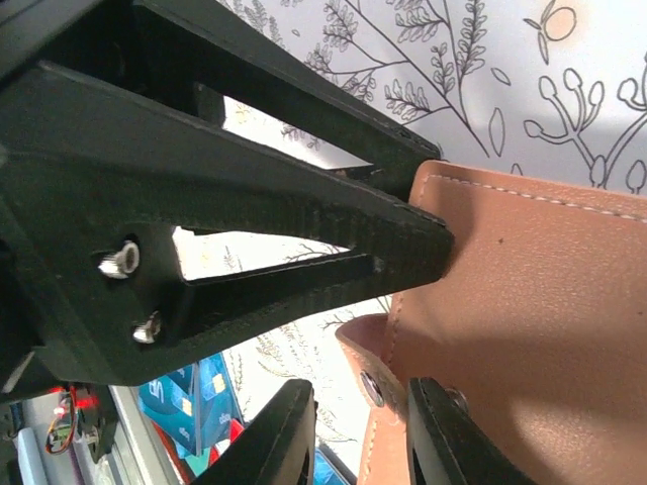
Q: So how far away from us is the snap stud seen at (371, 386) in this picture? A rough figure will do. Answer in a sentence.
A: In camera coordinates, the snap stud seen at (371, 386) has a depth of 11 cm.
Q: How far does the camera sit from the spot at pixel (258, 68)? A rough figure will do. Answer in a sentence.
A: Looking through the camera, the spot at pixel (258, 68) is about 9 cm away.
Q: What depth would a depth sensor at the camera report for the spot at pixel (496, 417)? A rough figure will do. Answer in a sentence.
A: The spot at pixel (496, 417) sits 8 cm from the camera.
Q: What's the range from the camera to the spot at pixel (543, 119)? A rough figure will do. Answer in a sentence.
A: The spot at pixel (543, 119) is at a depth of 9 cm.
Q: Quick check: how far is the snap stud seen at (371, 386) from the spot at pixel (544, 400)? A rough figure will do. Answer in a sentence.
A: The distance separating the snap stud seen at (371, 386) and the spot at pixel (544, 400) is roughly 4 cm.
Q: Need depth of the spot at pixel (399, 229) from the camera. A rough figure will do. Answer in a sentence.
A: The depth of the spot at pixel (399, 229) is 8 cm.
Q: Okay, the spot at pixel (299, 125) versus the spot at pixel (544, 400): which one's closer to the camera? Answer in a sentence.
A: Of the spot at pixel (299, 125) and the spot at pixel (544, 400), the camera is closer to the spot at pixel (544, 400).
